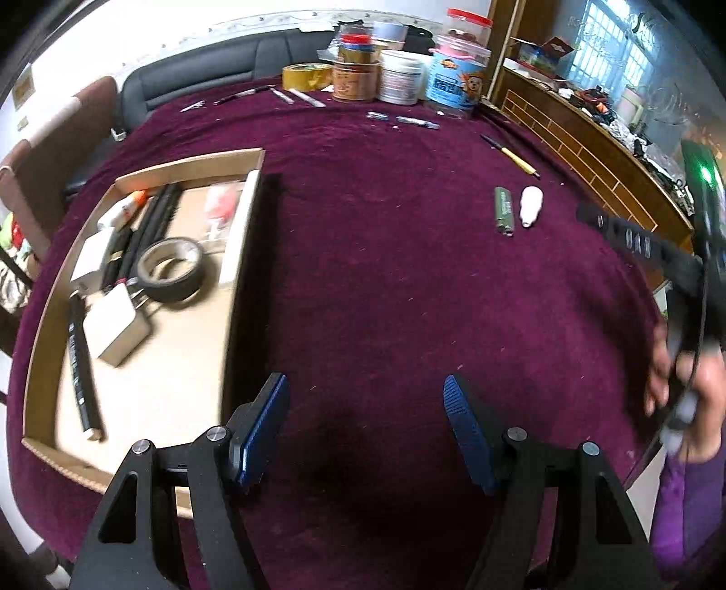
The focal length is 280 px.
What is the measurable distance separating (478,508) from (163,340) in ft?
0.791

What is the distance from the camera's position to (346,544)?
0.115 metres

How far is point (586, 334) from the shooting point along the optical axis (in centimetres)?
20.6

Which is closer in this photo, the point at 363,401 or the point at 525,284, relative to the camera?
the point at 363,401

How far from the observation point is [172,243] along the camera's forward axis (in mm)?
179

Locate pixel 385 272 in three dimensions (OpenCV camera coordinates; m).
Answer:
(0.017, -0.027, 0.213)

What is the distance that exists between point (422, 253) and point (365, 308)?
7.4 cm

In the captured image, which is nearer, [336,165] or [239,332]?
[239,332]

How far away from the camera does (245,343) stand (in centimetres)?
17.2

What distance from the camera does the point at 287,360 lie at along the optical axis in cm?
17.0

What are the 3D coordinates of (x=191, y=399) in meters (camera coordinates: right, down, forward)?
(-0.109, 0.058, 0.145)

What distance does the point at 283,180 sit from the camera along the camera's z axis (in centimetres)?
26.2

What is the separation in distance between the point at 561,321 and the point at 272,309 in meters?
0.246

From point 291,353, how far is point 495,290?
0.170m

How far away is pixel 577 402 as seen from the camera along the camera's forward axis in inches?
6.72

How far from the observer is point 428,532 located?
0.401 feet

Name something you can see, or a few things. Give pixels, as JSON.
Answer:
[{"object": "cardboard tray", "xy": [236, 254]}]

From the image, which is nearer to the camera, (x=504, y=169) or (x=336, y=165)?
(x=336, y=165)
